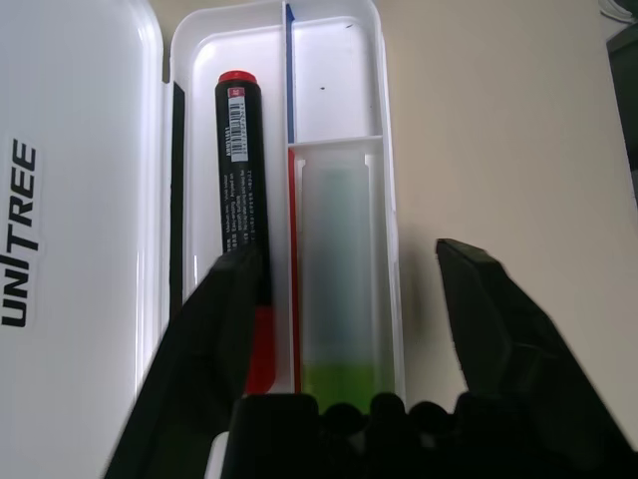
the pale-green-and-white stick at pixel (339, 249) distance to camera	0.149 m
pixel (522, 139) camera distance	0.151 m
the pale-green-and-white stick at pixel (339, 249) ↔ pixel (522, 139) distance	0.082 m
